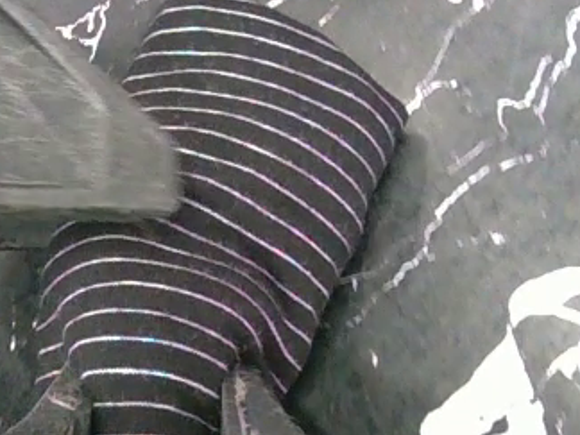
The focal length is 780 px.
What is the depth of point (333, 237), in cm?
14.7
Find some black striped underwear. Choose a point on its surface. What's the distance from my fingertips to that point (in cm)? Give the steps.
Where the fingertips would meet: pixel (166, 377), depth ≈ 14.9 cm
Black striped underwear: pixel (187, 294), depth ≈ 13.1 cm
Forward = object depth - fingertip depth = 13.1 - 14.9 = -1.8 cm
Right of the fingertips ≈ 0.4 cm
Down from the fingertips ≈ -1.6 cm
Straight-line distance = √(forward² + right² + down²) = √((-1.8)² + 0.4² + (-1.6)²) = 2.4 cm
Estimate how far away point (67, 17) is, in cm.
22.5
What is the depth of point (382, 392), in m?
0.155
